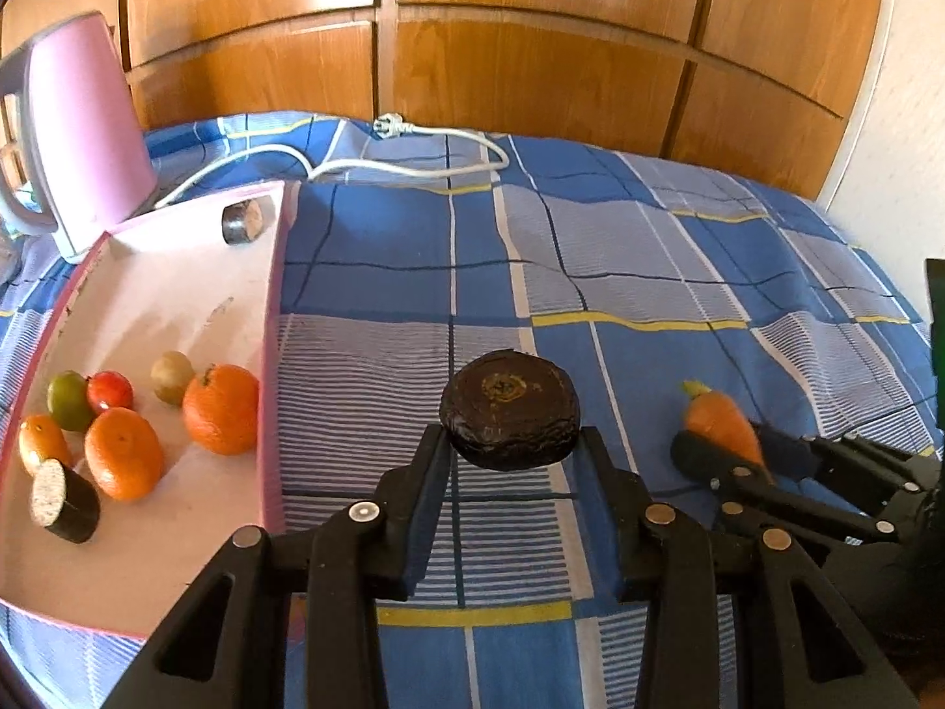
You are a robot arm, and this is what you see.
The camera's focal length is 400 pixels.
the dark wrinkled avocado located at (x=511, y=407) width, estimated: 4.1 cm
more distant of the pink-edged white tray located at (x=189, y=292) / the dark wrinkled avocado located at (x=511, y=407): the pink-edged white tray
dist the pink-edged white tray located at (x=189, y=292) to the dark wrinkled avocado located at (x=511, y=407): 23.5 cm
